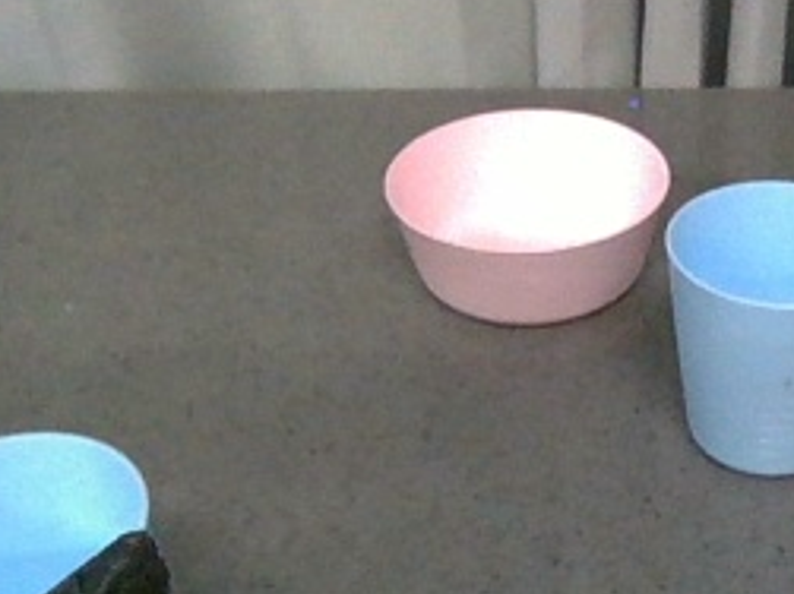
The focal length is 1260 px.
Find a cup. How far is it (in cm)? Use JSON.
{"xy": [779, 263], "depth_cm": 46.0}
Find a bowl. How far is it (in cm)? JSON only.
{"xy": [526, 210], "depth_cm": 59.1}
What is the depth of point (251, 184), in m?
0.634
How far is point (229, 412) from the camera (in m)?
0.480
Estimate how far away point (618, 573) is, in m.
0.408
